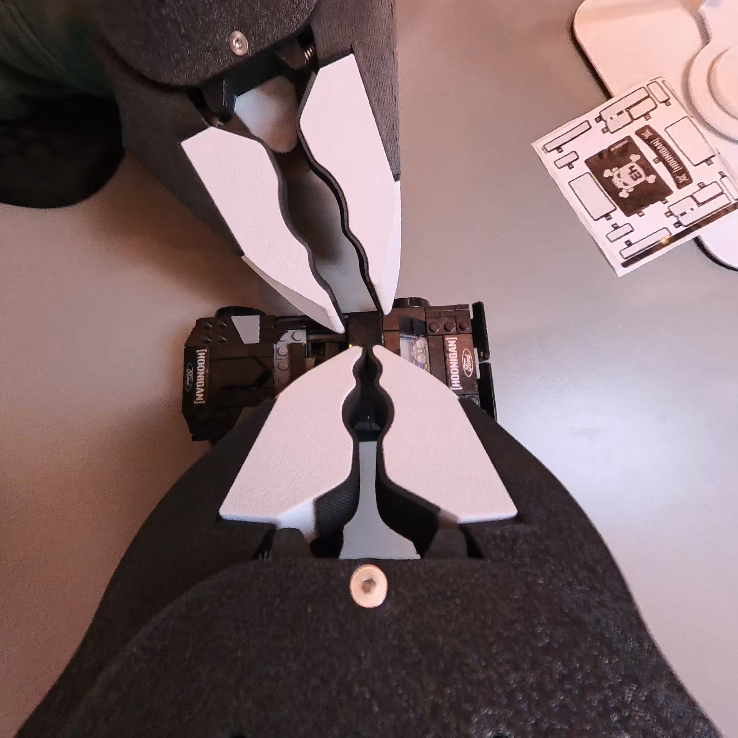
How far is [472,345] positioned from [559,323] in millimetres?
72

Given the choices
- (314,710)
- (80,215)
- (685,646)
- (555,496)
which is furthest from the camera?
(80,215)

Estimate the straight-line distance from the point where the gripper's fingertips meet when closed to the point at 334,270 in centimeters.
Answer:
8.0

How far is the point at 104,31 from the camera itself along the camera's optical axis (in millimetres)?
93

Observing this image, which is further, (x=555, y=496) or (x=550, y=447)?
(x=550, y=447)

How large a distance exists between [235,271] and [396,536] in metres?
0.188

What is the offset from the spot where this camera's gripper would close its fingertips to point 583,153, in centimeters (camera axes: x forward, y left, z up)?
(6.3, -14.4, 13.6)

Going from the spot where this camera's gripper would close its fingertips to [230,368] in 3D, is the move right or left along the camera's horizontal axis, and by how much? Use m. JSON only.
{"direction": "left", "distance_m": 0.071}

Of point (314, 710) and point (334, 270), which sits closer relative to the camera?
point (314, 710)

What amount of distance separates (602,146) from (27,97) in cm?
35.6

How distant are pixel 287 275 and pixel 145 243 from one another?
13.8cm

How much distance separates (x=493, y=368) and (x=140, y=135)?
19.2 centimetres

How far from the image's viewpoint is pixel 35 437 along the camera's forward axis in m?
0.183

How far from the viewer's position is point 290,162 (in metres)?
0.176

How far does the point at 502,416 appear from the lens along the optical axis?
0.184 metres

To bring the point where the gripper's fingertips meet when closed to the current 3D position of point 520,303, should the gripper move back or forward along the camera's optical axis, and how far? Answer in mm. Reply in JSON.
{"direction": "forward", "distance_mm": 50}

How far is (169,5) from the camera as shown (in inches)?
3.63

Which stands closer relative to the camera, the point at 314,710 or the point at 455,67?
the point at 314,710

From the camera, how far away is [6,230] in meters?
0.204

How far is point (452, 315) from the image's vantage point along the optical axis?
164 mm

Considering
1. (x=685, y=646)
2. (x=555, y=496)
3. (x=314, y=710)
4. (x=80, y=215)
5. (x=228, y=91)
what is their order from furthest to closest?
1. (x=80, y=215)
2. (x=685, y=646)
3. (x=228, y=91)
4. (x=555, y=496)
5. (x=314, y=710)

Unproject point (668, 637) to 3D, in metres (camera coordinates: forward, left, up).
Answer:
(0.165, -0.160, -0.143)

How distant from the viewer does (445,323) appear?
6.44 inches

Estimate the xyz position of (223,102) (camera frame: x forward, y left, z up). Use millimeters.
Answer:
(106, 50, 91)

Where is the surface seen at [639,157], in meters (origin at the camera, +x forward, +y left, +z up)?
(0.203, -0.177, 0.138)

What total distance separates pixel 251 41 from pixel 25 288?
8.43 inches

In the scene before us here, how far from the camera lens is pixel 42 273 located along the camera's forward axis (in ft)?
0.652
